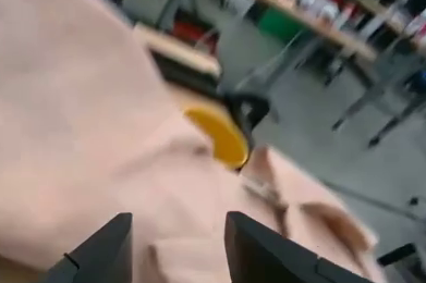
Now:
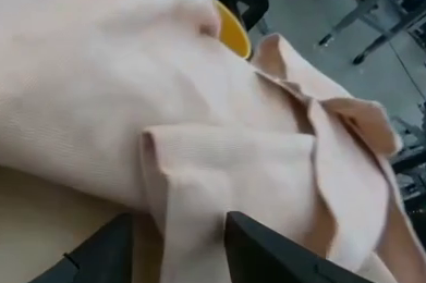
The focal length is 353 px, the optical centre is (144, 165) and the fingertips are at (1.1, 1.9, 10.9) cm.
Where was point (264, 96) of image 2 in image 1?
[249, 204]
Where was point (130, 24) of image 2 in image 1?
[137, 165]
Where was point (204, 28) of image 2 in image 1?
[199, 150]
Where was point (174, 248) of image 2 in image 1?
out of view
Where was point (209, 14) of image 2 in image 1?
[200, 141]
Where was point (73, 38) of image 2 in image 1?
[94, 184]
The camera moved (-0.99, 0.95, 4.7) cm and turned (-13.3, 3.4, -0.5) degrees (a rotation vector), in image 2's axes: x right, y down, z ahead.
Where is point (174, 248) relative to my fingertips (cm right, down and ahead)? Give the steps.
In image 1: out of view, so can't triangulate
Estimated depth ≈ 9.7 cm
Right of the camera = (x - centre x) * depth / focal length = (174 - 144) * 9.7 / 353 = 0.8 cm
Down from the camera = (y - centre y) * depth / focal length = (248 - 165) * 9.7 / 353 = 2.3 cm
Offset = (right, down, depth) - fingertips = (0.8, 2.3, 9.7) - (1.1, 1.9, 10.9) = (-0.3, 0.4, -1.2) cm
If I closed now, would that point be between the fingertips? yes
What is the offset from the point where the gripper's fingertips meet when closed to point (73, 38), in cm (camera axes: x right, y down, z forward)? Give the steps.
In image 1: (94, 184)
Lens distortion: small
Corrected for the turn = (94, 184) rotated by (13.3, -3.4, 0.5) degrees = (72, 101)
Parallax in y = 101 - 38 = 63 px
Pixels from centre = 101 - 165 = -64 px
Depth = (focal length * move down - pixels from centre * move ahead) / parallax = (353 * 0.95 - (-64) * 4.7) / 63 = (335.35 - (-300.8)) / 63 = 636.15 / 63 = 10.1 cm
Right of the camera = (x - centre x) * depth / focal length = (73 - 144) * 10.1 / 353 = -2.0 cm
Down from the camera = (y - centre y) * depth / focal length = (38 - 165) * 10.1 / 353 = -3.6 cm
Offset = (right, down, depth) - fingertips = (-2.0, -3.6, 10.1) - (1.1, 1.9, 10.9) = (-3.1, -5.5, -0.8) cm
If I closed now, would that point be between the fingertips? no
